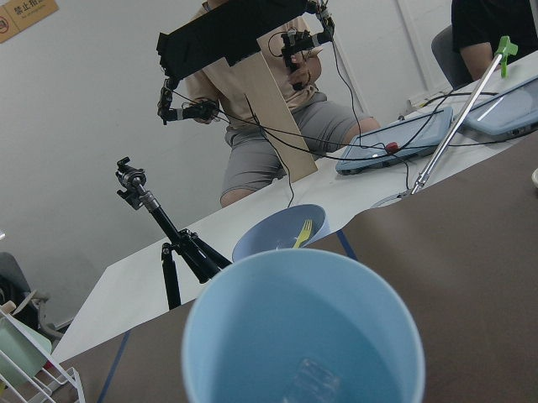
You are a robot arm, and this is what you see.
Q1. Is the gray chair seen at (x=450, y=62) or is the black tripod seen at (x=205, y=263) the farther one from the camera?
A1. the gray chair

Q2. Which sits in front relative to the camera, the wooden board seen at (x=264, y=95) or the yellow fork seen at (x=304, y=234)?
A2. the yellow fork

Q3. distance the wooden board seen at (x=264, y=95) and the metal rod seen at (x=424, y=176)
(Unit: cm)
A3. around 52.5 centimetres

